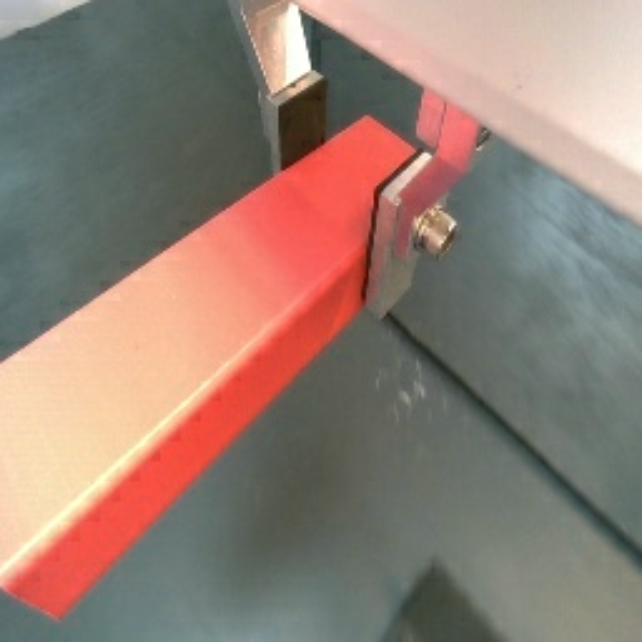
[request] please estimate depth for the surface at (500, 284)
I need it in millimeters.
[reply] 327 mm
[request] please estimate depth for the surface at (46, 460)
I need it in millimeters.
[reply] 86 mm
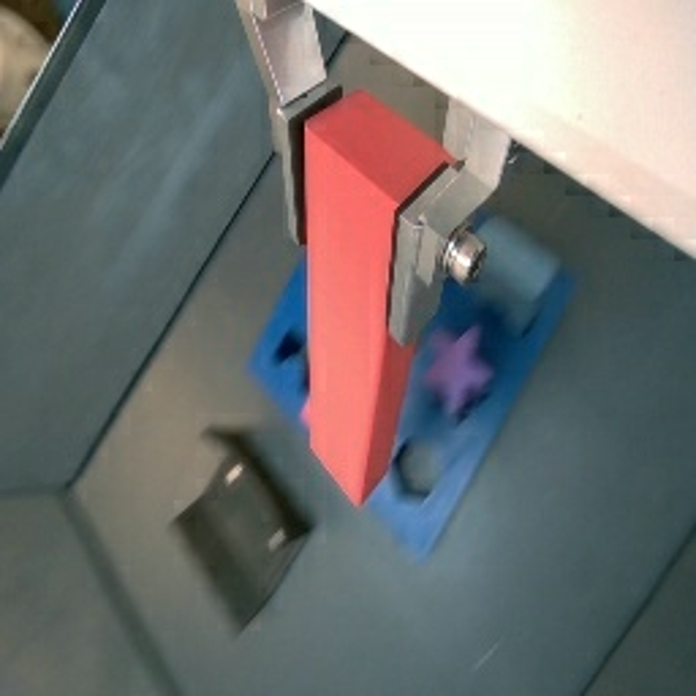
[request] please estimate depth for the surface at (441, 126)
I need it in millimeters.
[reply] 467 mm
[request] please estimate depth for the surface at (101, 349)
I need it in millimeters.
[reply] 526 mm
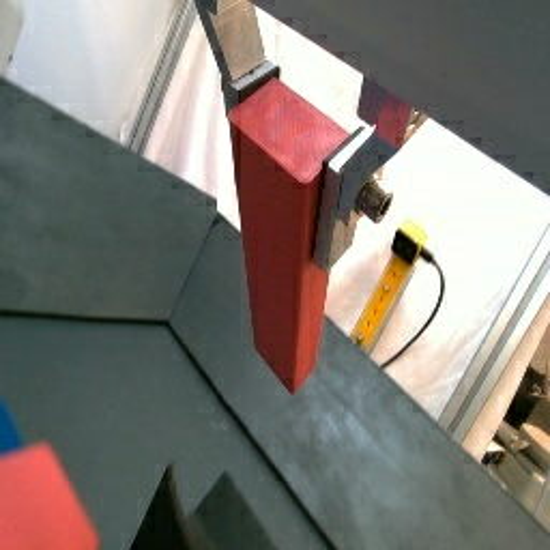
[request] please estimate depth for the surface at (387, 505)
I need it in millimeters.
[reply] 423 mm
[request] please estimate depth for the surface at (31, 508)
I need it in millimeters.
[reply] 146 mm
